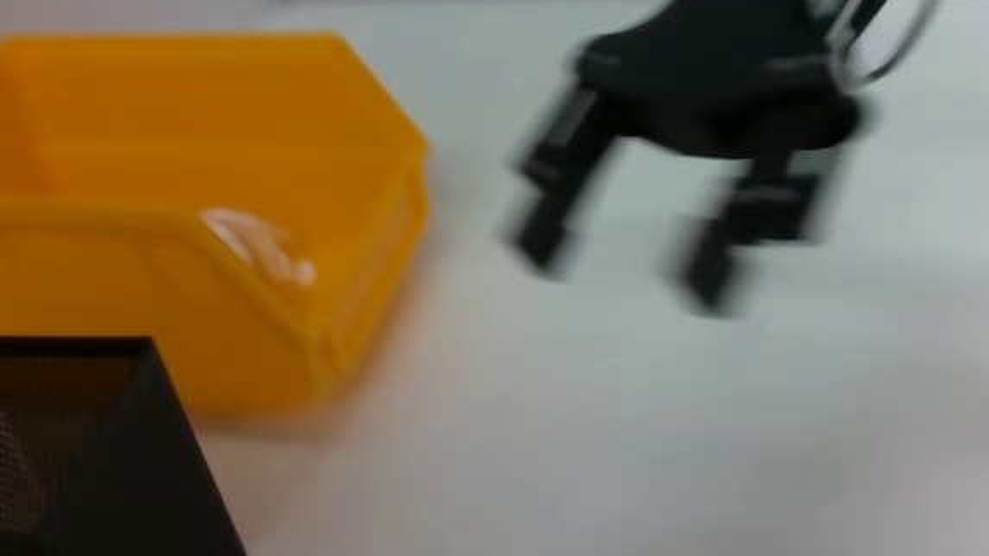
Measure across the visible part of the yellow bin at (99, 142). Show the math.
Actual span: about 16.4 cm
Opposite edges: (193, 38), (193, 410)
Span in the image = 410 - 38 = 372 px
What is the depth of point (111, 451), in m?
0.288
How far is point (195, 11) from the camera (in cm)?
71.2
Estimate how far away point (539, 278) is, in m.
0.480
